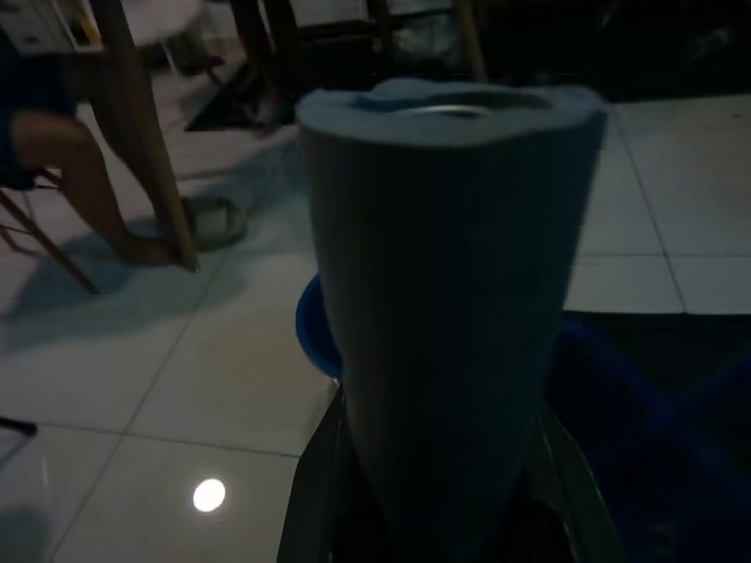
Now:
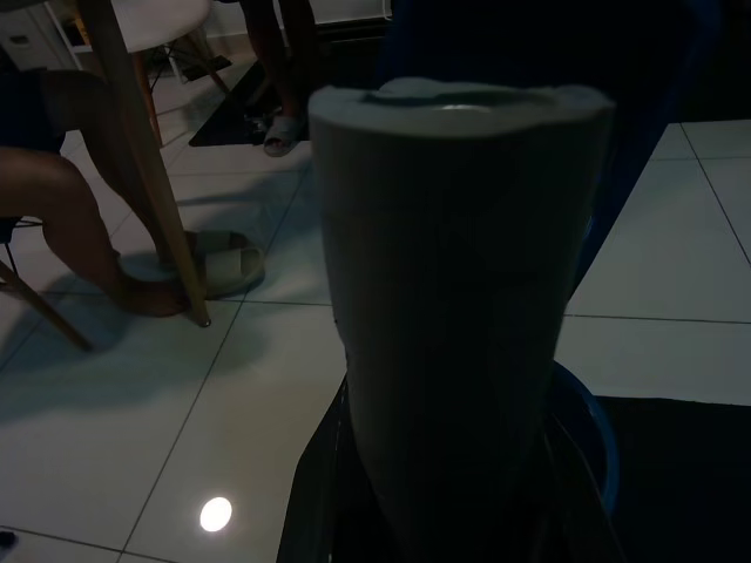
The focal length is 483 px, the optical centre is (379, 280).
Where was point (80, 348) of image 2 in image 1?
[88, 291]
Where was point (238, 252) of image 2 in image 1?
[224, 211]
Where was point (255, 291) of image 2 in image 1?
[238, 243]
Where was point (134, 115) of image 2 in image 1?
[136, 87]
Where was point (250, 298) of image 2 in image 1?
[234, 249]
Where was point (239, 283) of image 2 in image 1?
[225, 236]
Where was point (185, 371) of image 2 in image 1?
[178, 305]
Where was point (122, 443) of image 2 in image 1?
[124, 360]
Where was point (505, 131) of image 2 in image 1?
on the gripper
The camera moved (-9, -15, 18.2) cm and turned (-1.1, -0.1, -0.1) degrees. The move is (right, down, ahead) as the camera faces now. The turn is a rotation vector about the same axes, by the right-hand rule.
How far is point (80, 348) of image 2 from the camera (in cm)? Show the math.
Same point in image 1: (88, 291)
Lens distortion: small
Corrected for the turn = (88, 291) rotated by (1.1, 0.1, 0.1) degrees = (89, 281)
Disparity in y = 281 - 348 = -67 px
Pixels from centre = 281 - 280 = 1 px
Depth = (focal length × move down - pixels from centre × move ahead) / disparity = (483 × (-15) - 1 × 18.2) / (-67) = (-7245 - 18.2) / (-67) = -7263.2 / (-67) = 108.4 cm
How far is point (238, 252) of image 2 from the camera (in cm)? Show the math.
Same point in image 1: (224, 211)
Lens distortion: small
Corrected for the turn = (224, 211) rotated by (1.1, 0.1, 0.1) degrees = (225, 201)
Disparity in y = 201 - 252 = -51 px
Pixels from centre = 201 - 280 = -79 px
Depth = (focal length × move down - pixels from centre × move ahead) / disparity = (483 × (-15) - (-79) × 18.2) / (-51) = (-7245 - (-1437.8)) / (-51) = -5807.2 / (-51) = 113.9 cm
